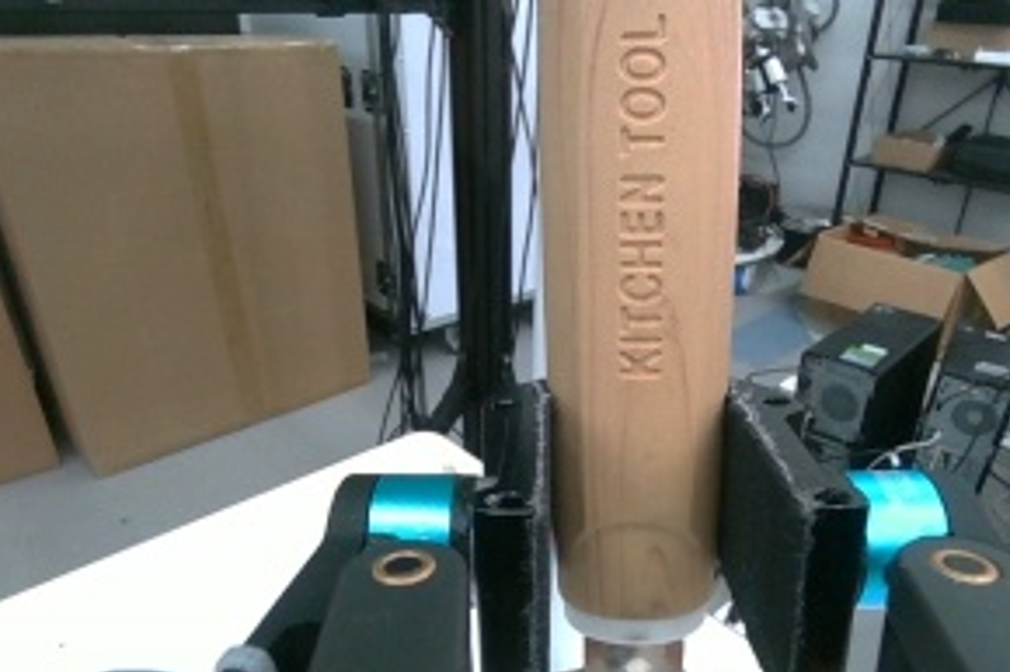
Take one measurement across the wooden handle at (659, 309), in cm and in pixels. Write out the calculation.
True size ≈ 2.3 cm
Opposite edges: (548, 309), (729, 309)
Apparent size = 729 - 548 = 181 px
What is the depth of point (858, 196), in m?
3.128
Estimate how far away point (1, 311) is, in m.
1.553
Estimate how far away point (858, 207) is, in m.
3.139
